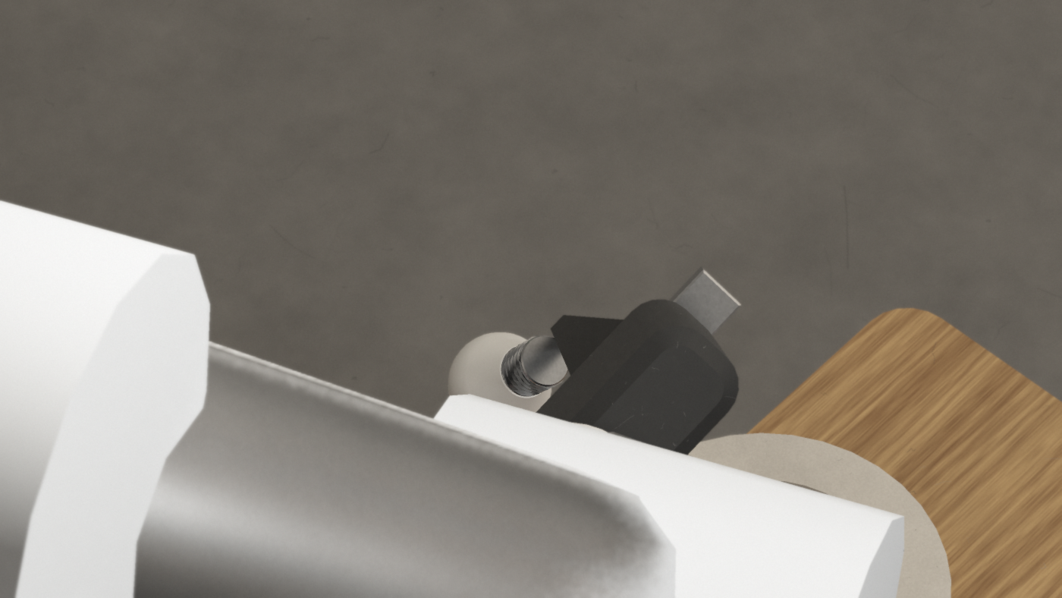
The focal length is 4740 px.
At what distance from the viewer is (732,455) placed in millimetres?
1480

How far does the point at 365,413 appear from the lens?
0.816m

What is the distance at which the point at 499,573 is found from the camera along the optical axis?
829 millimetres

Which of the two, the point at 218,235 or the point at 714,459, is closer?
the point at 714,459

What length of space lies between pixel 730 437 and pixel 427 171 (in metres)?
1.080

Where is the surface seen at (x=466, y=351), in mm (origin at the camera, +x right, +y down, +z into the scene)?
(-17, 14, 1234)

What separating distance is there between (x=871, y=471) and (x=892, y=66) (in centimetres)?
114.1

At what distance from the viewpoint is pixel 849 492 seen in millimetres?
1471

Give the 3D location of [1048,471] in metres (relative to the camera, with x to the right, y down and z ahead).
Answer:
(0.168, 0.056, 1.536)

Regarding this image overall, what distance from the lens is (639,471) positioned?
89.9 cm

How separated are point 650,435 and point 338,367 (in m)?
1.419

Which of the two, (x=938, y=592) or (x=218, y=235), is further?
(x=218, y=235)

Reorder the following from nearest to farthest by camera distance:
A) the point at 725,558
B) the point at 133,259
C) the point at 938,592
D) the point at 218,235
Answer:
the point at 133,259, the point at 725,558, the point at 938,592, the point at 218,235

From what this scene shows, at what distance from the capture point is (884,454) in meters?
1.540

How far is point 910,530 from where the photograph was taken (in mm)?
1463

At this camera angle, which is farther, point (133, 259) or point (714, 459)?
point (714, 459)

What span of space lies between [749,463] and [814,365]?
999mm

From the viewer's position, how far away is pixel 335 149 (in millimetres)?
2561

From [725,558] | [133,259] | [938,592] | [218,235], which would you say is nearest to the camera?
[133,259]

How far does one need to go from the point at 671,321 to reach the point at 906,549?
1.341ft

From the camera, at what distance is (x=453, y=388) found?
4.048 feet

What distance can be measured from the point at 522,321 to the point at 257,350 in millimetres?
140

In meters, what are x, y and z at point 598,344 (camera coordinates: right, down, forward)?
(0.016, 0.011, 1.151)
